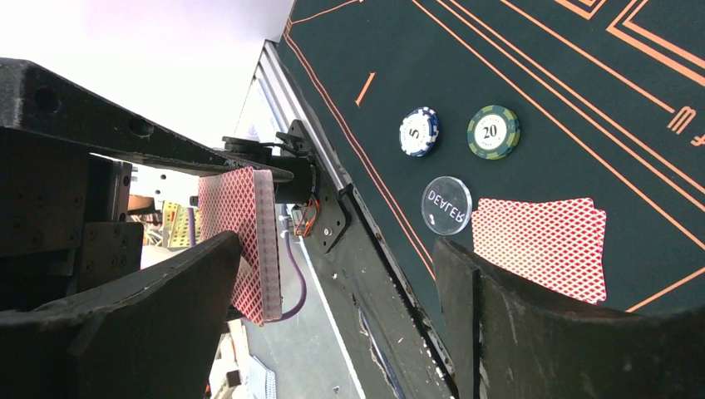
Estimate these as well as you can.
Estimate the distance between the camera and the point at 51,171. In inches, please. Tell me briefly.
Depth: 5.1 inches.
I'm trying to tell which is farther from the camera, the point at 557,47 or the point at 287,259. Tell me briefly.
The farther one is the point at 287,259.
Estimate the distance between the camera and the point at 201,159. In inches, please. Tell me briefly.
6.3 inches from the camera.
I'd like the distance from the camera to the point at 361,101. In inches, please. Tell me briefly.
16.1 inches.
